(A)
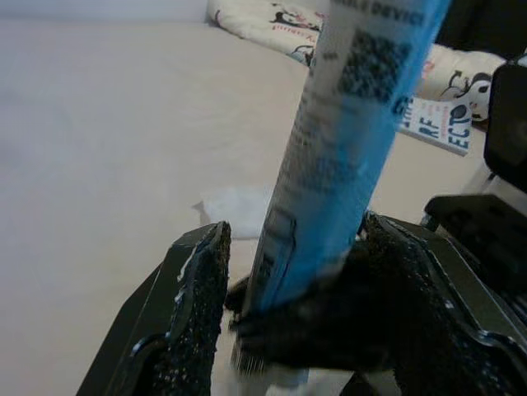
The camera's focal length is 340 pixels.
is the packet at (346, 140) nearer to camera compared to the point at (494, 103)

yes

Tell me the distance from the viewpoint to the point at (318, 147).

72 mm

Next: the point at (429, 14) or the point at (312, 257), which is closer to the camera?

the point at (429, 14)

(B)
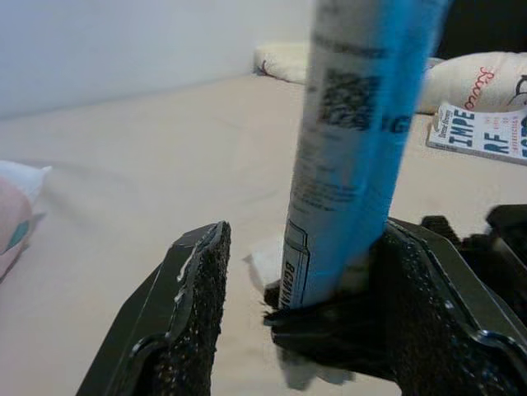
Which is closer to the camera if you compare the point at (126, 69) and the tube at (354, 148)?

the tube at (354, 148)

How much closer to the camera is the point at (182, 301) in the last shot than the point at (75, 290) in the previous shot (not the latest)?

184 mm

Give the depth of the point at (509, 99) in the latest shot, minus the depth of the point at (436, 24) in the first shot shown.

661 mm

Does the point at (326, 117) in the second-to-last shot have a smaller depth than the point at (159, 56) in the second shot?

yes

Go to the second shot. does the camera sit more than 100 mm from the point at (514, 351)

no

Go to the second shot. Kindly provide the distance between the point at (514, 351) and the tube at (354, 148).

45 mm

